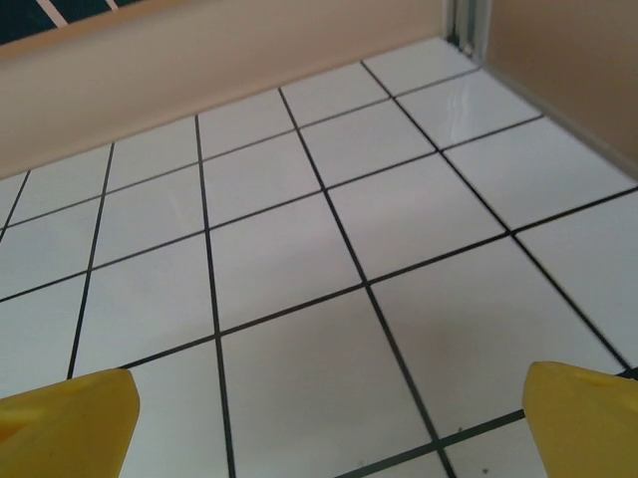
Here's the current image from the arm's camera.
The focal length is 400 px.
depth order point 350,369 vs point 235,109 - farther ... point 235,109
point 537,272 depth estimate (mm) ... 233
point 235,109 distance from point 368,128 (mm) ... 164
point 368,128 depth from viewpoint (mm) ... 363
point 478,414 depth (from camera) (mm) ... 189
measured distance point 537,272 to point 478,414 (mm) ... 95
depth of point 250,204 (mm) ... 326
